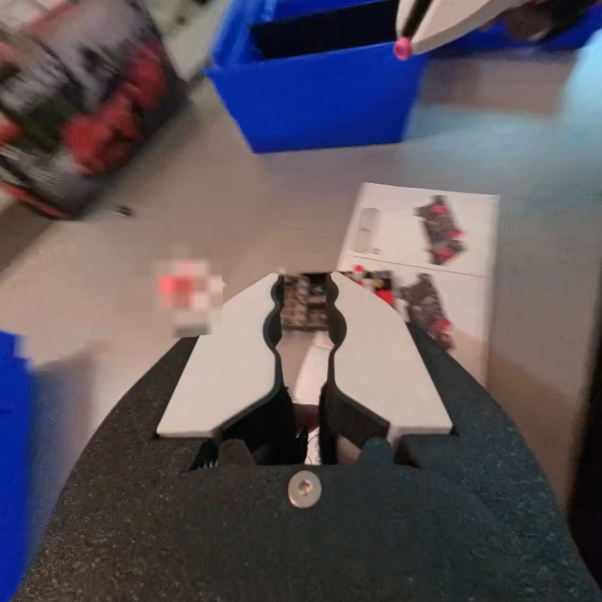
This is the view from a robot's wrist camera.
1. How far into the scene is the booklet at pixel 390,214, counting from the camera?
27.7 centimeters
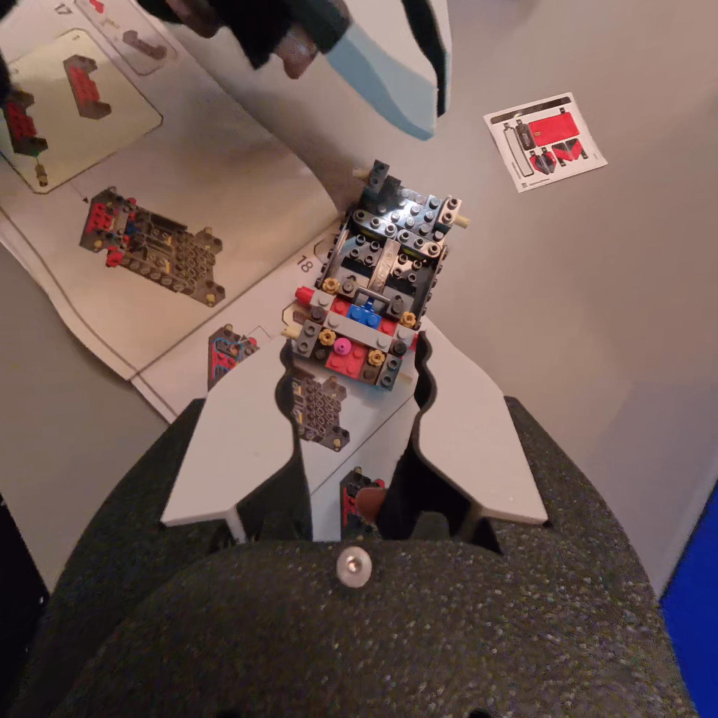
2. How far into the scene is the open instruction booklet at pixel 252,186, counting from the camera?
15.6 centimeters
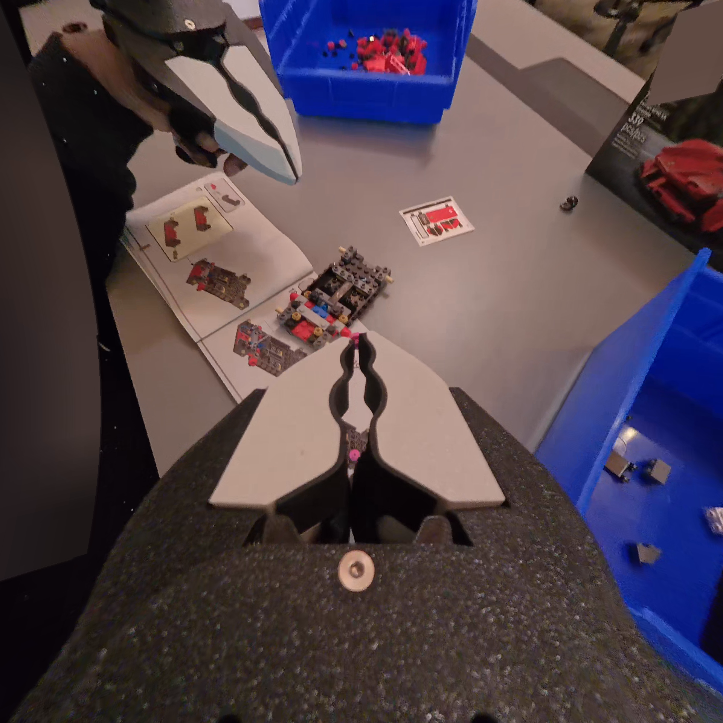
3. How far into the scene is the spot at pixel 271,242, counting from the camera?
31.0 centimeters
